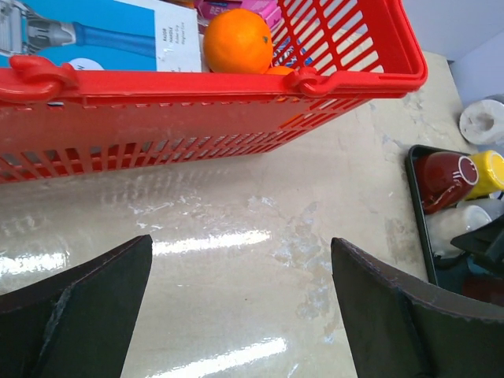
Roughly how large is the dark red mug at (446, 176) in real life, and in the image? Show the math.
Physical size ≈ 10.1 cm
Edges: (439, 152), (454, 203)
Size in pixels = √((454 − 439)² + (203 − 152)²) = 53 px
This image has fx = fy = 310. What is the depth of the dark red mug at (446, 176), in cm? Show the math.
Distance from the camera = focal length × physical size ÷ size in pixels = 310 × 10.1 ÷ 53 = 59.1 cm
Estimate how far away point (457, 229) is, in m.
0.52
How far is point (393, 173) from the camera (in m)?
0.59
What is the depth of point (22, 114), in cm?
17.5
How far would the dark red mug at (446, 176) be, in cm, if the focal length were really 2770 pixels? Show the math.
Distance from the camera = focal length × physical size ÷ size in pixels = 2770 × 10.1 ÷ 53 = 527.9 cm
